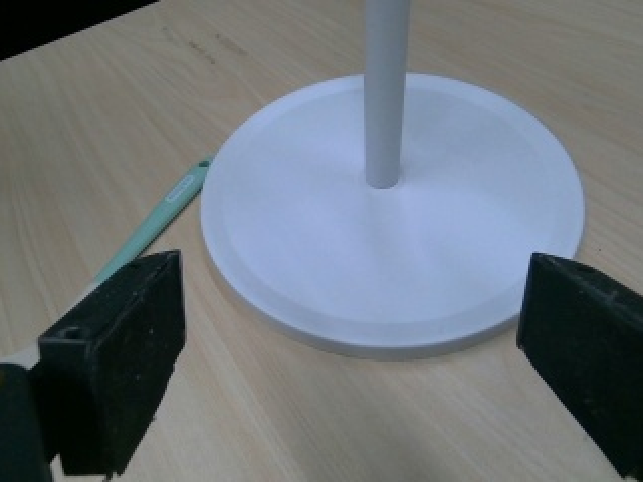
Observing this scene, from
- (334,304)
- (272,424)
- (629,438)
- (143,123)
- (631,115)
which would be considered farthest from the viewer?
(143,123)

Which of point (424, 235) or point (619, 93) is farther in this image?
point (619, 93)

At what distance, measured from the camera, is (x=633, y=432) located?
6.9cm

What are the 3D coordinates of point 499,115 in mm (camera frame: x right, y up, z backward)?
(110, 78, -275)

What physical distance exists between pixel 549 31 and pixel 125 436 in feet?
1.329

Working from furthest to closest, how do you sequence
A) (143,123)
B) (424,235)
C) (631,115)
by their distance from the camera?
(143,123)
(631,115)
(424,235)

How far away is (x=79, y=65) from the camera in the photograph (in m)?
0.381

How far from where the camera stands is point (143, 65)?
37.2 centimetres

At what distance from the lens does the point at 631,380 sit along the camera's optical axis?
0.069m

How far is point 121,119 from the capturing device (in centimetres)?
32.5

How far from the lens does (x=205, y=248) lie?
24.3 centimetres

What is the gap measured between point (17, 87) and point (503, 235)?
0.406 metres

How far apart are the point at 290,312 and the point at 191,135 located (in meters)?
0.169

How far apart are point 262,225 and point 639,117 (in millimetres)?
247

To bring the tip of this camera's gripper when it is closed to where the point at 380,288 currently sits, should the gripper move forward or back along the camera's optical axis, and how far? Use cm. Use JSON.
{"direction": "forward", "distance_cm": 9.5}

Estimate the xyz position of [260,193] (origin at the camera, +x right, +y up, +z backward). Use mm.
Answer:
(-35, 27, -251)

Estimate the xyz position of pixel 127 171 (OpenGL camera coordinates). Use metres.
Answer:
(-0.130, 0.046, -0.288)

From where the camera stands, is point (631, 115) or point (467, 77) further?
point (467, 77)

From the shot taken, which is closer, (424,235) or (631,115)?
(424,235)

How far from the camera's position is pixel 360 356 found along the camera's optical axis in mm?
195

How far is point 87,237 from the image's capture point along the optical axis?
255 mm

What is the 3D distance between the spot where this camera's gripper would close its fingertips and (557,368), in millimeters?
52

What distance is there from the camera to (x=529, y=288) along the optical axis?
3.71 inches

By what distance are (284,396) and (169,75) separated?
28.8cm

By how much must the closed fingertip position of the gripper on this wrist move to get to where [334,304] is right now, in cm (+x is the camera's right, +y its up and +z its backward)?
(0.0, -2.3, -9.1)

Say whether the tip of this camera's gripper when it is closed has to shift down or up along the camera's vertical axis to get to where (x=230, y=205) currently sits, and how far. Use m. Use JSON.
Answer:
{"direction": "up", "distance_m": 0.026}

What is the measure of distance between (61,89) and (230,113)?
0.529ft
